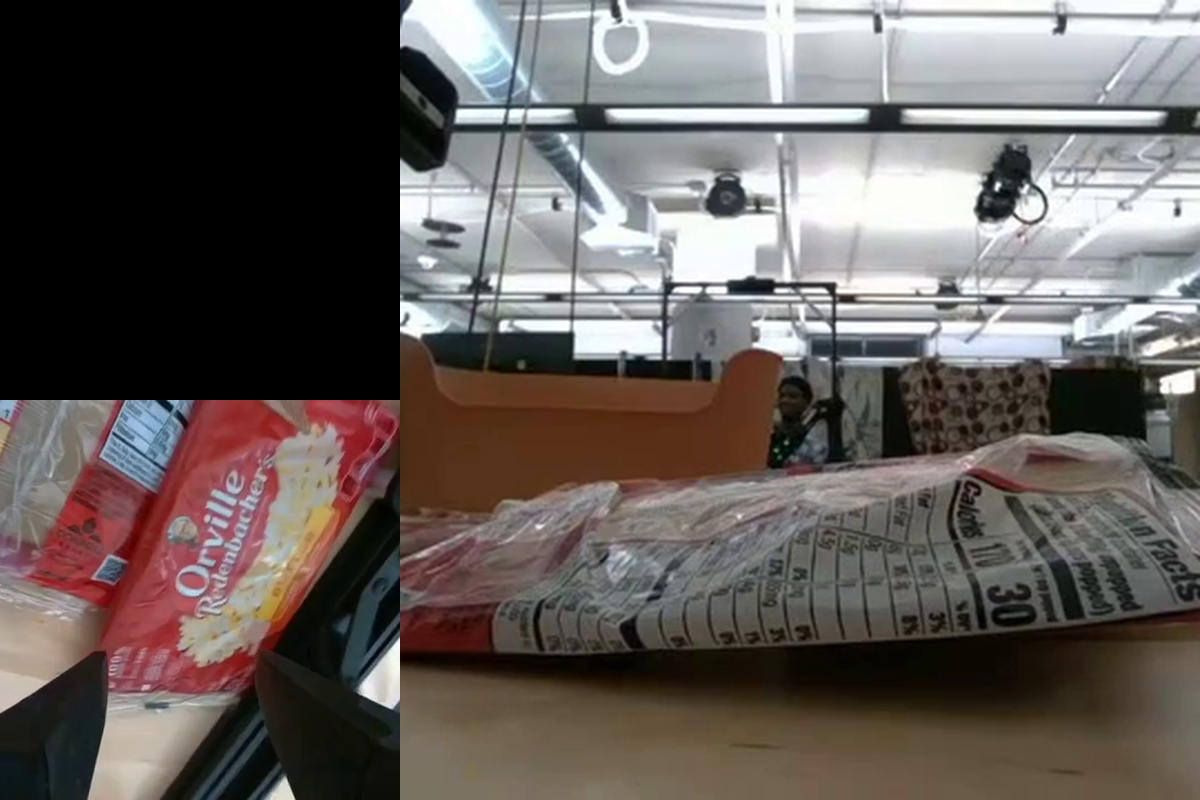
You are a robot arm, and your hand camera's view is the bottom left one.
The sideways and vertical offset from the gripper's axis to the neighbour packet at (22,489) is 53 mm left and 49 mm up.
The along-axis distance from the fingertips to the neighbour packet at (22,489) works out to 29 mm.
